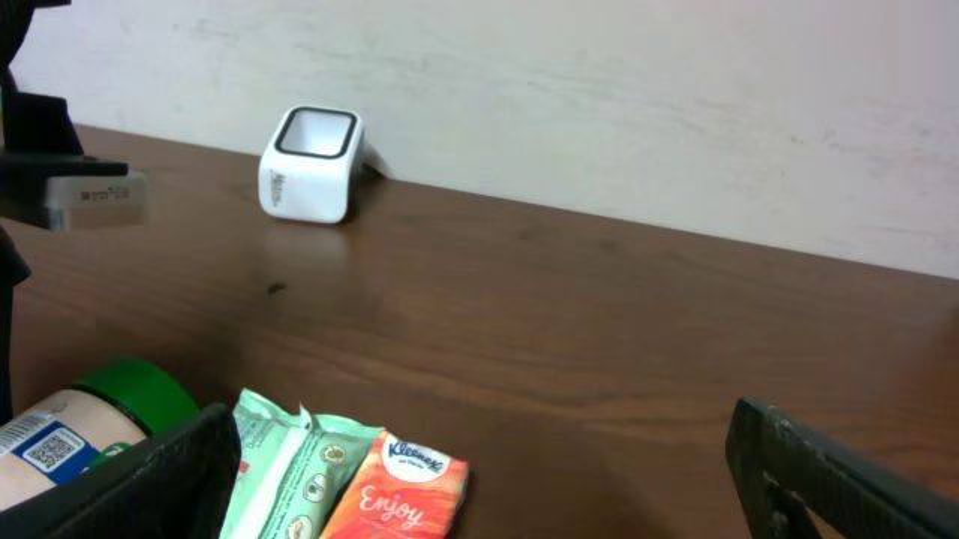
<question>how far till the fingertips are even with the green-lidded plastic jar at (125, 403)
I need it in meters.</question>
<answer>Close to 0.098 m.</answer>
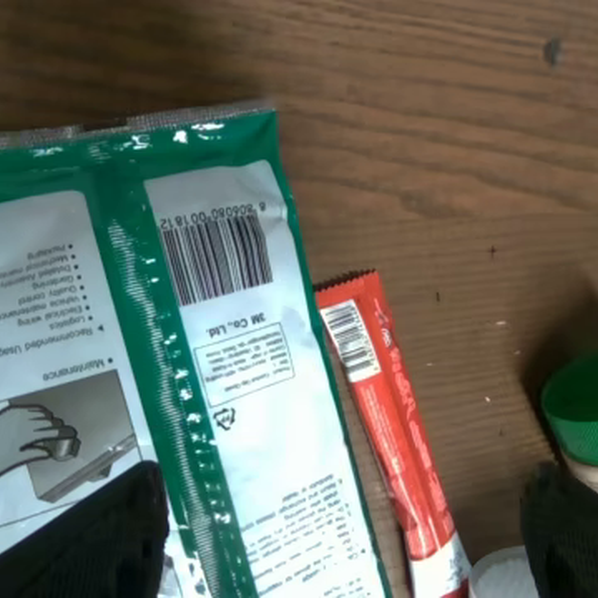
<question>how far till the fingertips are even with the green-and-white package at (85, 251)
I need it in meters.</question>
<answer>Close to 0.096 m.</answer>
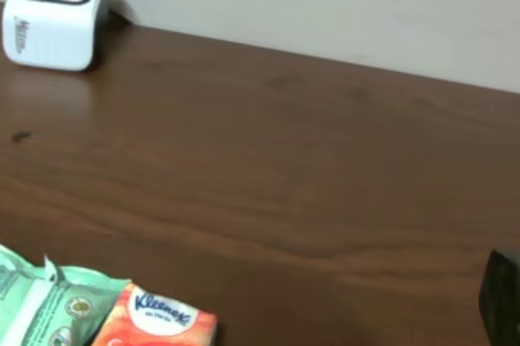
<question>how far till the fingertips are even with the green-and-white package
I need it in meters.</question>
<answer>Close to 0.104 m.</answer>
